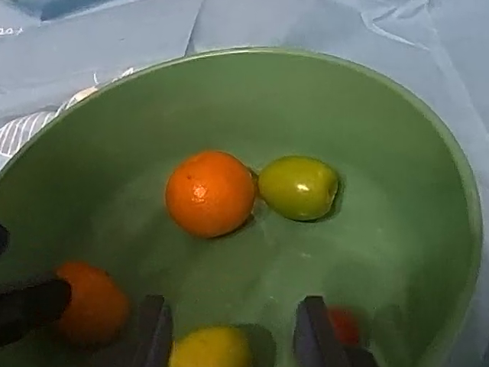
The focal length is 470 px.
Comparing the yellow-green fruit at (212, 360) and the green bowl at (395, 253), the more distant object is the green bowl.
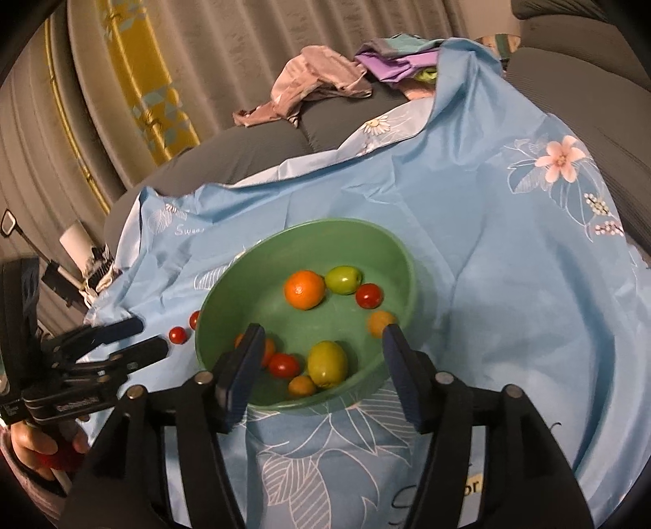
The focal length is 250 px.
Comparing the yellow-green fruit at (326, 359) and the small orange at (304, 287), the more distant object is the small orange.
